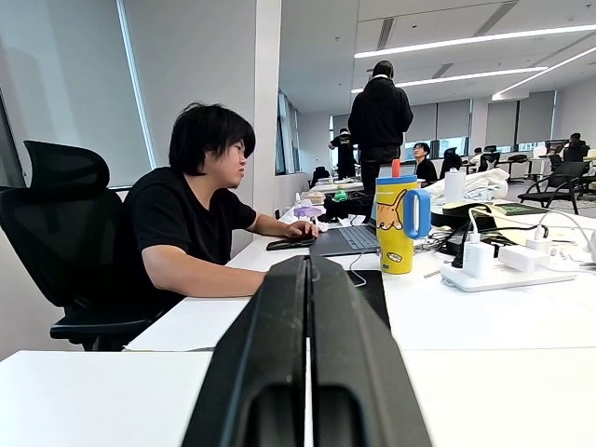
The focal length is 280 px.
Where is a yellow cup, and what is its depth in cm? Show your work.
Location: (398, 193)
Endpoints: (403, 176), (403, 273)
Apparent size = 273 − 176 = 97 px
True size ≈ 20.3 cm
Depth = focal length × true size / apparent size = 280 × 20.3 / 97 = 58.6 cm
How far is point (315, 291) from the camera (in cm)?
7.1
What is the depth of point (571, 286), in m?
0.484
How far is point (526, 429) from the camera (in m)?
0.236
